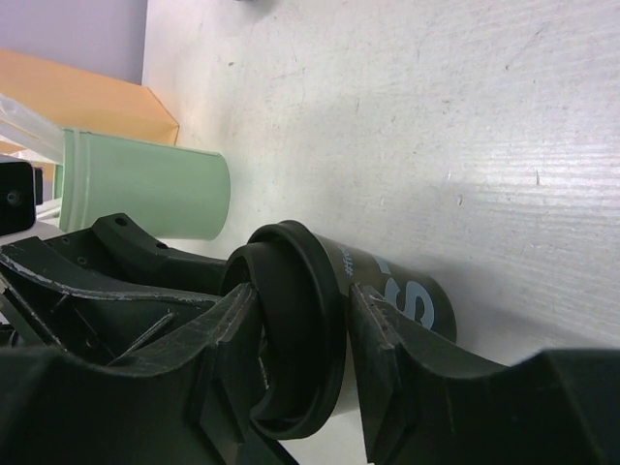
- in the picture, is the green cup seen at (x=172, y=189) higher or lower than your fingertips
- higher
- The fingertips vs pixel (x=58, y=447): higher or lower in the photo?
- higher
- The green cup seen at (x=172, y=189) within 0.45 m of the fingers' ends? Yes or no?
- yes
